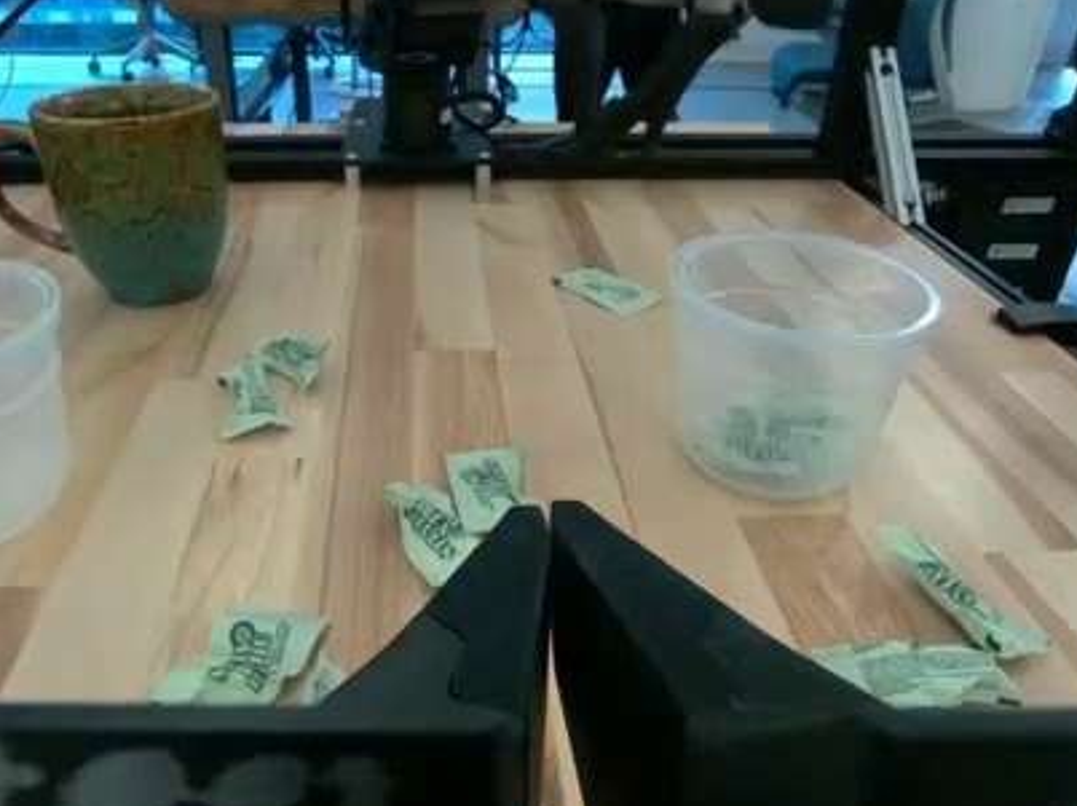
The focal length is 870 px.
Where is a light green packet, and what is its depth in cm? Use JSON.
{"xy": [995, 633], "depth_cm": 30.7}
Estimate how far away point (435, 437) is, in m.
0.414
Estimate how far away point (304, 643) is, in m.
0.301
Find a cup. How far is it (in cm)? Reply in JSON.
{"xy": [127, 140], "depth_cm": 47.2}
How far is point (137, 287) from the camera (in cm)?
52.7
